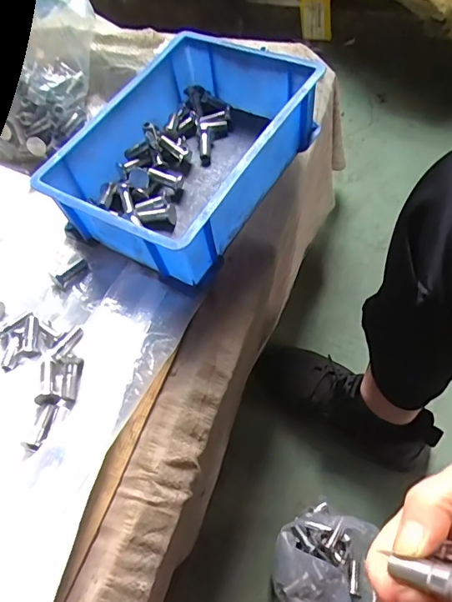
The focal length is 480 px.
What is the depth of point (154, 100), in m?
0.409
